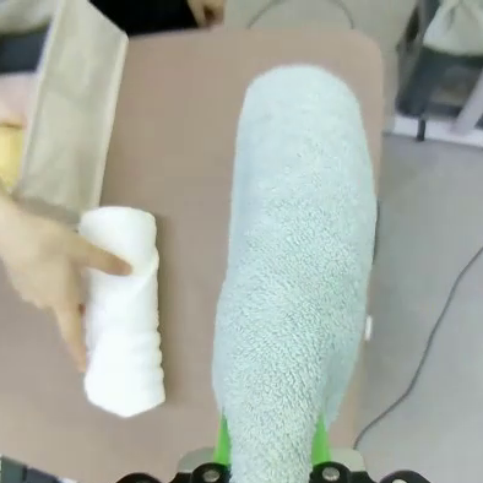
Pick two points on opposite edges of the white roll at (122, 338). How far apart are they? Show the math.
Real size: about 21.6 cm
Edge pixels: (117, 207), (125, 417)
Size in the image = sqrt((125 - 117)^2 + (417 - 207)^2) = 210 px
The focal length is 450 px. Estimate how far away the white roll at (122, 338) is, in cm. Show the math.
Distance from the camera = focal length * real size / size in the image = 450 * 21.6 / 210 = 46.3 cm
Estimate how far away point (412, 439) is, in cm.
130.3
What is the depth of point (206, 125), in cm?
49.1
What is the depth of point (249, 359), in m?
0.12
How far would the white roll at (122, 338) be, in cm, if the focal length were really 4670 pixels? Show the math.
Distance from the camera = focal length * real size / size in the image = 4670 * 21.6 / 210 = 480.3 cm
